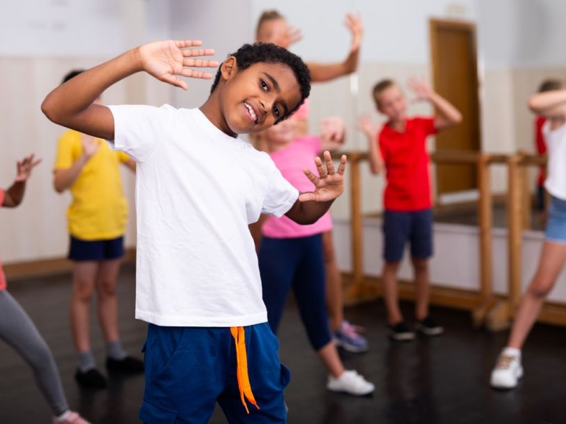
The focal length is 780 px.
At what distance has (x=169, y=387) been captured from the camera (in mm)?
1629

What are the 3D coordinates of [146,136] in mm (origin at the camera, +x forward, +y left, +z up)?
(1599, 279, 155)

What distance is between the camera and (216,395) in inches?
65.7

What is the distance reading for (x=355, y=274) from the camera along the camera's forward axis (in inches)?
202

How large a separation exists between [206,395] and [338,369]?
5.21ft

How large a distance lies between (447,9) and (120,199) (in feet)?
13.9

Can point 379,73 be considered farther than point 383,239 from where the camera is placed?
Yes

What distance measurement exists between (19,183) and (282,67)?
4.76 feet

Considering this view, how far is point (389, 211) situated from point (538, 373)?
1201 millimetres

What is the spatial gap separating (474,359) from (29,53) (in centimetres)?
446

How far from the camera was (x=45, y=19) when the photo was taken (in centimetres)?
638

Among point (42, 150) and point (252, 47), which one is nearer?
point (252, 47)

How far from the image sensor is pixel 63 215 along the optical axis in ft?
21.6

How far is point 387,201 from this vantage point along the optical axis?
421 centimetres

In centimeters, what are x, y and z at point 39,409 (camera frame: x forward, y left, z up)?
(316, 99, -80)

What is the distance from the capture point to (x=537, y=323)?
429 cm

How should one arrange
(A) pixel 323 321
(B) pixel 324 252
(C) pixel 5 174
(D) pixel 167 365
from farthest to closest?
(C) pixel 5 174 > (B) pixel 324 252 > (A) pixel 323 321 > (D) pixel 167 365

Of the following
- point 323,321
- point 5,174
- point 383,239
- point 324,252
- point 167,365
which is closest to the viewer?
point 167,365

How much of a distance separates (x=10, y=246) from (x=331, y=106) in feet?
9.45

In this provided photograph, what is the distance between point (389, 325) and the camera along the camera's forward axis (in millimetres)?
4156

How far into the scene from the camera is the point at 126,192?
6.79m

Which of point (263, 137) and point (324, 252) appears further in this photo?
point (324, 252)

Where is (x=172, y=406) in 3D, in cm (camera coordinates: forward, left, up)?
(164, 23, -41)
